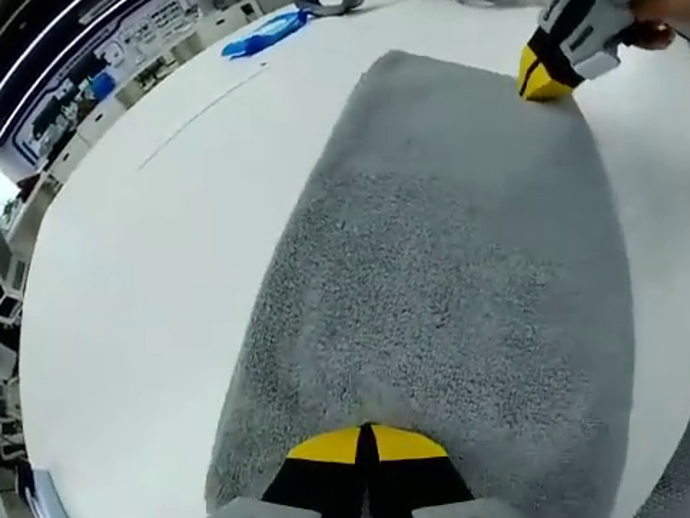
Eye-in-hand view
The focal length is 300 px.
1. Between the surface at column 350, row 36 and the white counter at pixel column 161, row 271, what's closest to the camera?
Pretty sure it's the white counter at pixel column 161, row 271.
2. If you measured from the camera, would the surface at column 370, row 182 or the surface at column 526, row 302 be closer?
Should be the surface at column 526, row 302.
3. How far does the camera sit from the surface at column 451, row 365? Measure in mm.
Looks like 106 mm.
4. Give me the direct distance from the surface at column 298, row 222 to the white counter at pixel column 161, row 271. Measure in mm.
Best guess: 138 mm.
5. Give me the range from the camera to the surface at column 516, row 110. Measure in mm.
The surface at column 516, row 110 sits about 175 mm away.
